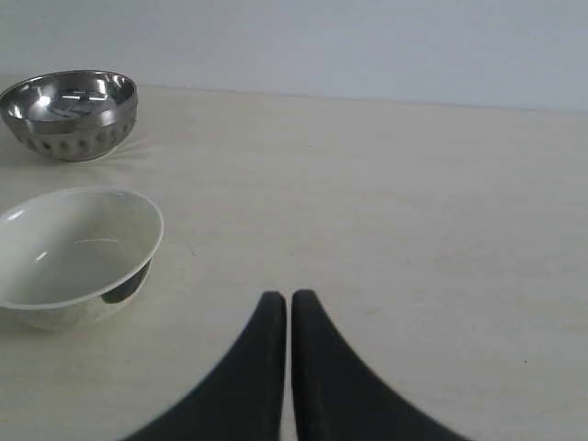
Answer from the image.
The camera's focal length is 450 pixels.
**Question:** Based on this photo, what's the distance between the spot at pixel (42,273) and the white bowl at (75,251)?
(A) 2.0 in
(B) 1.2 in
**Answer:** (B) 1.2 in

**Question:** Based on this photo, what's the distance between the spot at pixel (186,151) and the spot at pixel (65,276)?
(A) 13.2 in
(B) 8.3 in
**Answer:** (B) 8.3 in

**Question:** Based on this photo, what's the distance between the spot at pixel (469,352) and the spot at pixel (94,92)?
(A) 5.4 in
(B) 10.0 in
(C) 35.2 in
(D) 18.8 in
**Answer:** (D) 18.8 in

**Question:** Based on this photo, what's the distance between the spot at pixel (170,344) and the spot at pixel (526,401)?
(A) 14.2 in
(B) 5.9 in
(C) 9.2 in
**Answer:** (C) 9.2 in

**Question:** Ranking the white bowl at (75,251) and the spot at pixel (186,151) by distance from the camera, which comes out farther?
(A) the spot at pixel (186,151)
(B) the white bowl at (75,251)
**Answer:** (A) the spot at pixel (186,151)

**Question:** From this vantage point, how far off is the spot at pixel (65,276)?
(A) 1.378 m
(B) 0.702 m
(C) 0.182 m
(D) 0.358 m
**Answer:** (D) 0.358 m

